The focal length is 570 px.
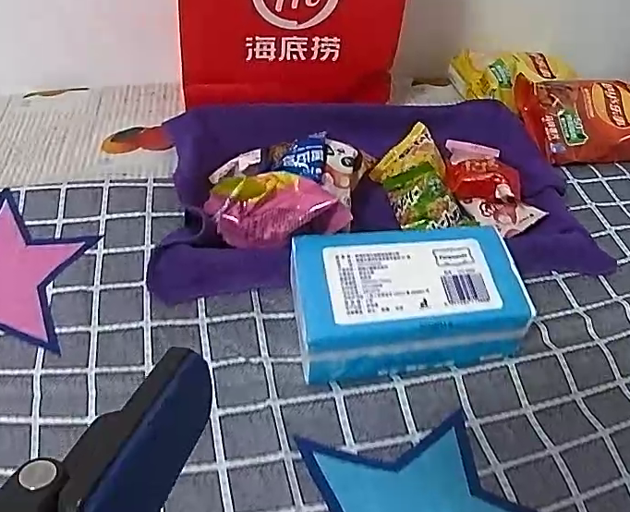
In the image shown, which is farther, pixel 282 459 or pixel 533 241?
pixel 533 241

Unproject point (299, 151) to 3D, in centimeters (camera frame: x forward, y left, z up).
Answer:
(45.3, 1.3, 8.4)

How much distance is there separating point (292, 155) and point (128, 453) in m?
0.38

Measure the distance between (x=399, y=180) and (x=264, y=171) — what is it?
118 mm

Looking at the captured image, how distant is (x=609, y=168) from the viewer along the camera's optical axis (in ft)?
1.90

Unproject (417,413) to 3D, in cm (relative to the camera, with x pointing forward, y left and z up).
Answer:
(36.9, -6.6, -10.7)

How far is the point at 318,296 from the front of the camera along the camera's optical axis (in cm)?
36.5

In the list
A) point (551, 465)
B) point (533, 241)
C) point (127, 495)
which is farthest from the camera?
point (533, 241)

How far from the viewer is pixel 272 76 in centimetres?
56.1

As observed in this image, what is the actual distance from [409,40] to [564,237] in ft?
1.18

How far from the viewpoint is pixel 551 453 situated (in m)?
0.34

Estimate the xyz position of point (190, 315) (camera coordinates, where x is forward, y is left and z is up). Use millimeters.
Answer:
(420, 94, -45)

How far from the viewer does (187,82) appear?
1.826 feet

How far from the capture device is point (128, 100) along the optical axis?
2.056 ft

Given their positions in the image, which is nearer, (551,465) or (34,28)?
(551,465)

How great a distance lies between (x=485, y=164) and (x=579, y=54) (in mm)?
397

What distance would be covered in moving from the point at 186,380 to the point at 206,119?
471 millimetres

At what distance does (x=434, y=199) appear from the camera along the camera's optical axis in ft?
1.50

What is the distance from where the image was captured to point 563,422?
0.36 m

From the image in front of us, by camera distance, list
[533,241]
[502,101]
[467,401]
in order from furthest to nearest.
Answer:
[502,101] → [533,241] → [467,401]

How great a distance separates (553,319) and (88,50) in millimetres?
582

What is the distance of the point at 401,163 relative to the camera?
0.50 meters

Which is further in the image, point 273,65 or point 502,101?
point 502,101
